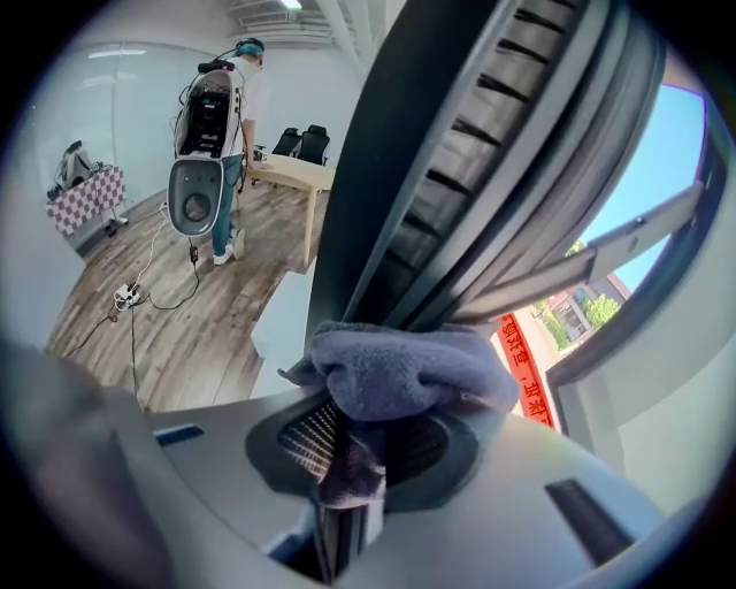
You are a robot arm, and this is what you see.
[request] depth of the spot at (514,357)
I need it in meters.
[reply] 2.763 meters
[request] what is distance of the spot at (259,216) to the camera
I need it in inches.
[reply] 74.7 inches
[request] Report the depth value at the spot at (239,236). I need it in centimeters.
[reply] 127.0 centimeters
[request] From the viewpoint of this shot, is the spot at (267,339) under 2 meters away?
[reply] Yep
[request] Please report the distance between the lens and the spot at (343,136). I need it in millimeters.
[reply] 2447 millimeters
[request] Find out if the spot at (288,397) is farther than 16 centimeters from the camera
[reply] Nope
